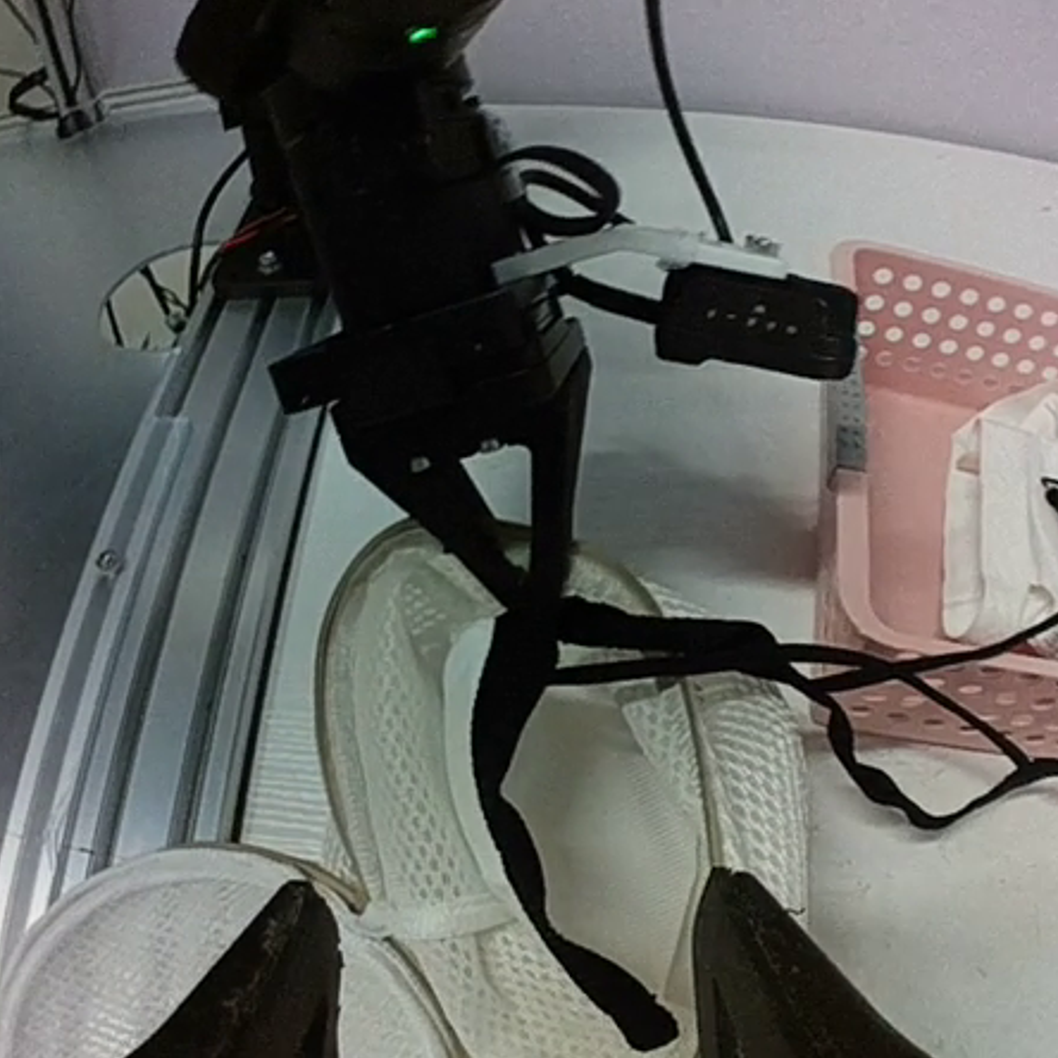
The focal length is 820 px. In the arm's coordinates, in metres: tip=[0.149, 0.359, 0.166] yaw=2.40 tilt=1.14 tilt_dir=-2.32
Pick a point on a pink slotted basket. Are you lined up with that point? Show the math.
Pink slotted basket: at (956, 339)
Where the gripper would land if it went straight down: (518, 1006)
Gap right in the image ≈ 0.218 m
Gap up in the image ≈ 0.266 m
Image right, in the arm's axes = (cos(yaw), sin(yaw)) = (cos(2.40), sin(2.40)) = (-0.737, 0.675)
Image up, in the arm's axes = (-sin(yaw), cos(yaw)) = (-0.675, -0.737)
Move = gap right × image right + gap up × image up = 0.218 × (-0.737, 0.675) + 0.266 × (-0.675, -0.737) = (-0.340, -0.049) m
Goal = tip + move = (0.149, 0.359) + (-0.340, -0.049) = (-0.191, 0.310) m
Distance to move = √((-0.340)² + (-0.049)²) = 0.344 m
Lined up (within 0.02 m)? 0.344 ≥ 0.02, so no
